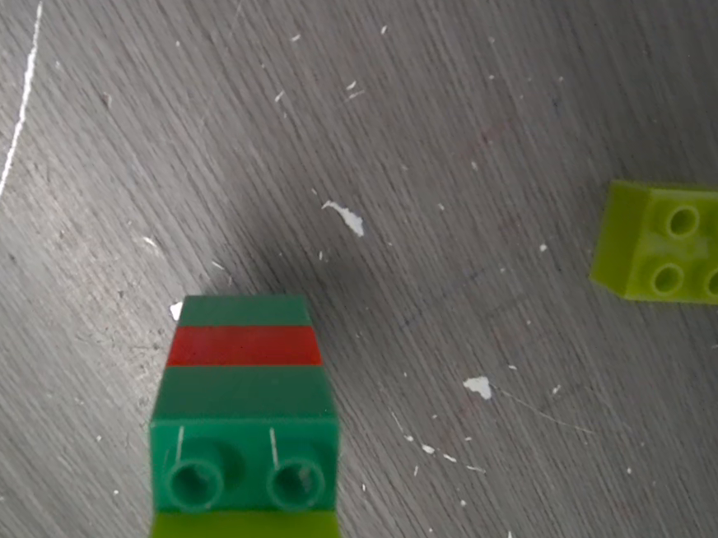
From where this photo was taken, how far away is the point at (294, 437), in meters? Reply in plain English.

The point at (294, 437) sits 0.09 m from the camera.

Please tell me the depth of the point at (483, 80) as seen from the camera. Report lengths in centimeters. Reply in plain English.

The point at (483, 80) lies at roughly 17 cm from the camera.

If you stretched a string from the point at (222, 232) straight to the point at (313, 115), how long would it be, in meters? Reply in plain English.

In the real scene, the point at (222, 232) and the point at (313, 115) are separated by 0.04 m, point to point.

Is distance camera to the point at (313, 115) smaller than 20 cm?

Yes.

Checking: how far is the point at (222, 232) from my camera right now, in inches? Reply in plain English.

The camera sees the point at (222, 232) at a depth of 7 in.

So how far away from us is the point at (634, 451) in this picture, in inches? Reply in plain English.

The point at (634, 451) sits 9 in from the camera.

